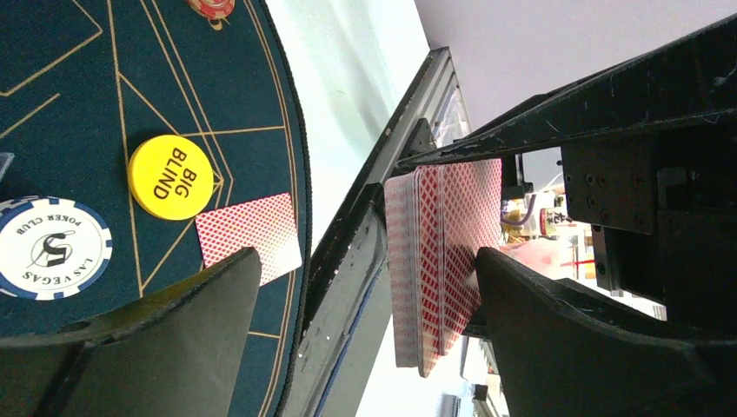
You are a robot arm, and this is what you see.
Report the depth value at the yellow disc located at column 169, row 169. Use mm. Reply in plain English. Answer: The yellow disc located at column 169, row 169 lies at roughly 217 millimeters from the camera.
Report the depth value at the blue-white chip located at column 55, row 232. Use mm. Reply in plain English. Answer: The blue-white chip located at column 55, row 232 lies at roughly 147 millimeters from the camera.
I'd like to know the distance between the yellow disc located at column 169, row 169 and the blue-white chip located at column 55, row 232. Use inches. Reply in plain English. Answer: From the yellow disc located at column 169, row 169 to the blue-white chip located at column 55, row 232 it is 3.0 inches.
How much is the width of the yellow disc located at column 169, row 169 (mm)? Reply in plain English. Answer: Measured across, the yellow disc located at column 169, row 169 comes to 49 millimeters.
